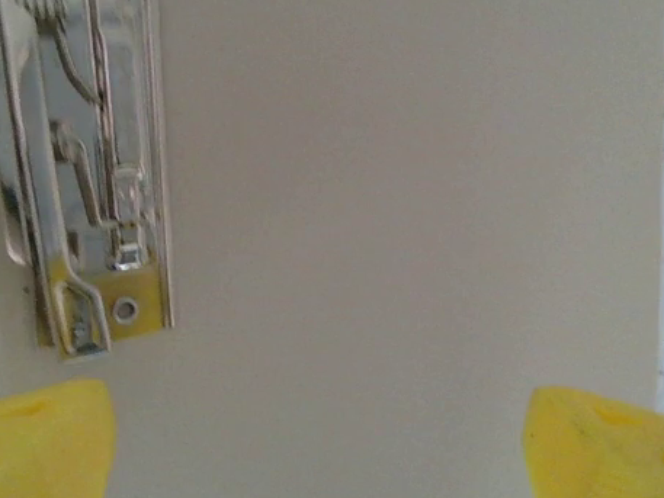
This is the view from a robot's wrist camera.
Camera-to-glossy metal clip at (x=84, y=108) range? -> 11.6 cm
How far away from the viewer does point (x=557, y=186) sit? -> 20.0 cm
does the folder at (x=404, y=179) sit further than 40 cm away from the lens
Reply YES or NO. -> NO
